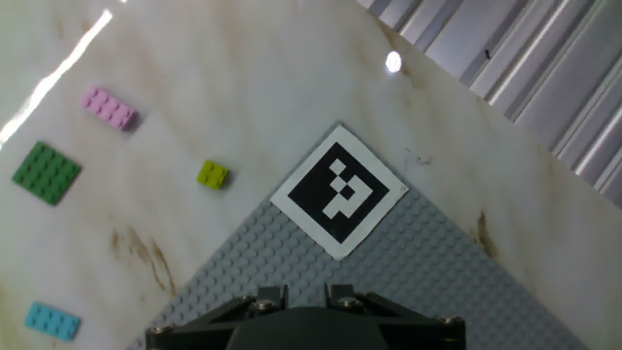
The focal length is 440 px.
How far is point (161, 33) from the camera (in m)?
0.297
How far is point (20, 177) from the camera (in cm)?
28.8
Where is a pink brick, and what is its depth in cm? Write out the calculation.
Position in the image: (107, 107)
Edges: (86, 94), (130, 122)
Size in pixels = sqrt((130 - 86)**2 + (122 - 94)**2) = 52 px
Actual size ~ 3.3 cm
Distance = focal length * actual size / size in pixels = 440 * 3.3 / 52 = 27.9 cm
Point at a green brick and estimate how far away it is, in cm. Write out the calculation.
Position in the image: (46, 174)
Edges: (25, 159), (67, 187)
Size in pixels = sqrt((67 - 25)**2 + (187 - 159)**2) = 50 px
Actual size ~ 3.3 cm
Distance = focal length * actual size / size in pixels = 440 * 3.3 / 50 = 29.0 cm
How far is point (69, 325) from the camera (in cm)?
28.8
